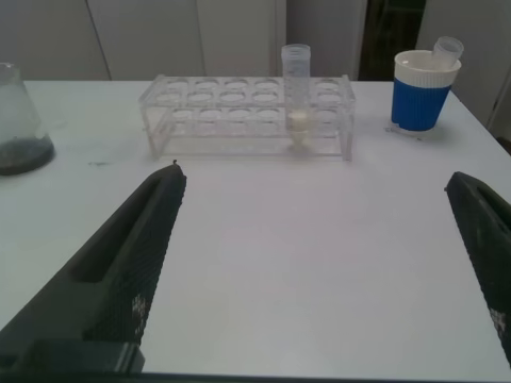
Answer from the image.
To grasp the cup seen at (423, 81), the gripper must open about 63 millimetres.
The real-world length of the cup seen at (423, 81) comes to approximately 103 millimetres.
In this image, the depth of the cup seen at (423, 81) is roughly 405 millimetres.
